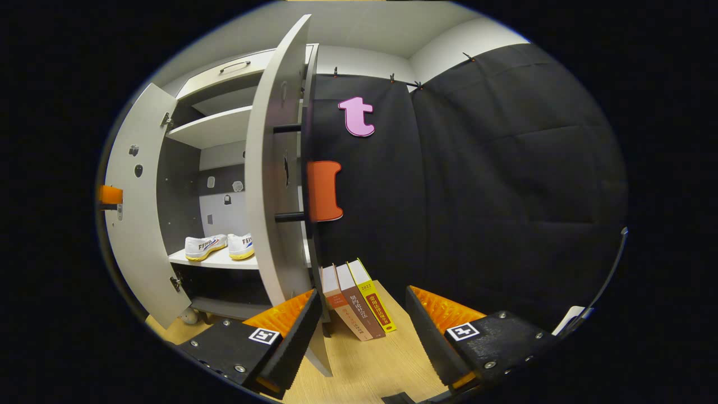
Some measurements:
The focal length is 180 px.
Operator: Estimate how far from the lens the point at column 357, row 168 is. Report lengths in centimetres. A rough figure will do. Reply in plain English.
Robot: The point at column 357, row 168 sits about 87 centimetres away.
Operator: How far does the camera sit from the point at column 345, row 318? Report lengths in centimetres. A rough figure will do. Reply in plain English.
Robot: It's roughly 40 centimetres from the lens.
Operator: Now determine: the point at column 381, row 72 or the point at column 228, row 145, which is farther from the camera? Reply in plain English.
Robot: The point at column 381, row 72, it's more distant.
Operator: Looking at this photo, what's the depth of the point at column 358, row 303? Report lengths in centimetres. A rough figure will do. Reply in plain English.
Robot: The camera is 40 centimetres from the point at column 358, row 303.
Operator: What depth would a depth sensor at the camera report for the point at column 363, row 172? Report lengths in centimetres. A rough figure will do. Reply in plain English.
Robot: 88 centimetres or so.
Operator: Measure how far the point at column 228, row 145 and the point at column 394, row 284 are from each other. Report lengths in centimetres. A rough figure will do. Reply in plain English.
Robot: About 115 centimetres.
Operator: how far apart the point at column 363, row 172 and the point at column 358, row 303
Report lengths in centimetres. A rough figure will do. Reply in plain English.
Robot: That's roughly 68 centimetres.
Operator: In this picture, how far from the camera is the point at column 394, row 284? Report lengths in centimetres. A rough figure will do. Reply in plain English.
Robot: 94 centimetres, roughly.
